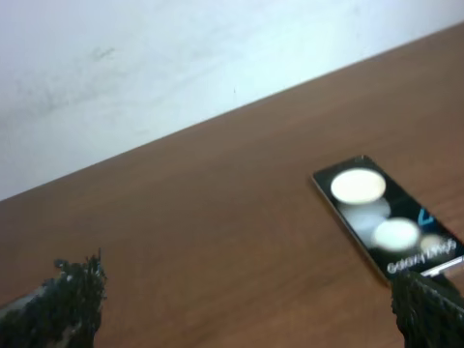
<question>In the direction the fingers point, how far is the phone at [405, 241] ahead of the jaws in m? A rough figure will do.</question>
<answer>0.15 meters</answer>
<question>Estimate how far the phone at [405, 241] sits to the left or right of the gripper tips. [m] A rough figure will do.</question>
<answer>right: 0.13 meters</answer>
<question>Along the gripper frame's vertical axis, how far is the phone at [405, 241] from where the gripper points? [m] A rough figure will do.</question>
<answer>down: 0.10 meters</answer>
